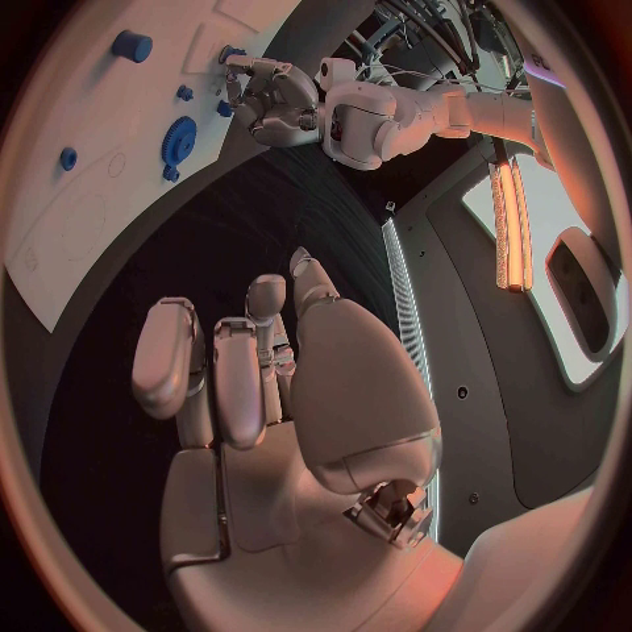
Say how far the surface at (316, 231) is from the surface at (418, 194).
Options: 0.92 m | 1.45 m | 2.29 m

2.29 m

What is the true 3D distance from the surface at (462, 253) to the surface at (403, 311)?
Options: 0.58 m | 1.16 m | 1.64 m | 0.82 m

0.82 m

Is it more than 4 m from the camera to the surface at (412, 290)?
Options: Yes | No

No

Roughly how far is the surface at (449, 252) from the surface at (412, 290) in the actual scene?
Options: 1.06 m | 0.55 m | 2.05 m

0.55 m

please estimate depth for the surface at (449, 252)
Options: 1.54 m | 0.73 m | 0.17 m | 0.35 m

1.54 m

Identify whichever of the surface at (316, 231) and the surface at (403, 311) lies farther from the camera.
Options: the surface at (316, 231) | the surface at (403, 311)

the surface at (403, 311)

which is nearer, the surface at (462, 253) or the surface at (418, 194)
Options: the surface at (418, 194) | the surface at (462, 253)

the surface at (462, 253)

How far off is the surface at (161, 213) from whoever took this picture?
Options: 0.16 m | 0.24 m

0.24 m

